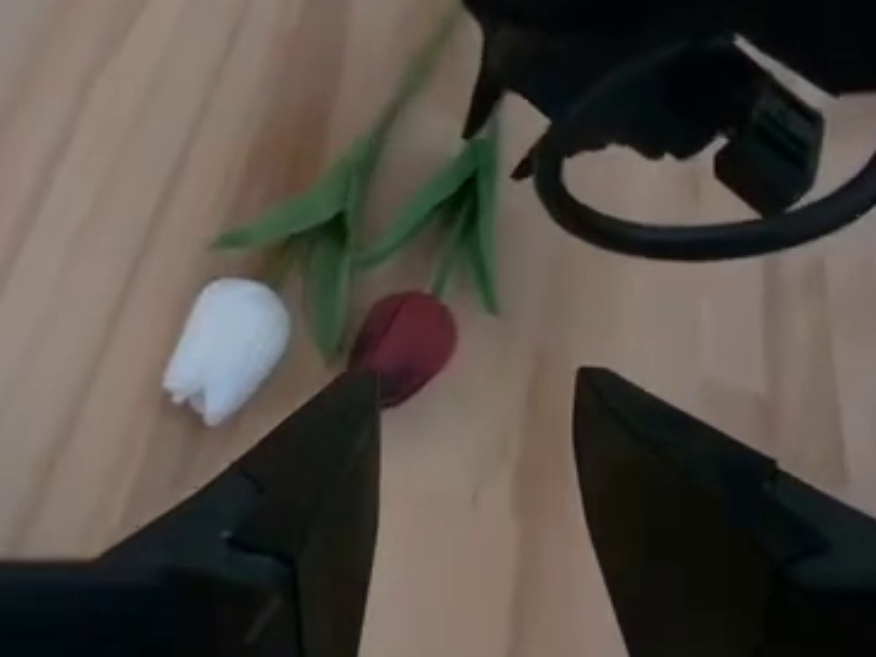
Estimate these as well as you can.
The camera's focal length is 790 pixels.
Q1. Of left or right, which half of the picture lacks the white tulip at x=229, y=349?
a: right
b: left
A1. a

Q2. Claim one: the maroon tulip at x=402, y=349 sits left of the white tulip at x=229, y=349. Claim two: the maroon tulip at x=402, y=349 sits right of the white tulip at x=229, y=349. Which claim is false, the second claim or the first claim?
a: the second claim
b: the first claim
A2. b

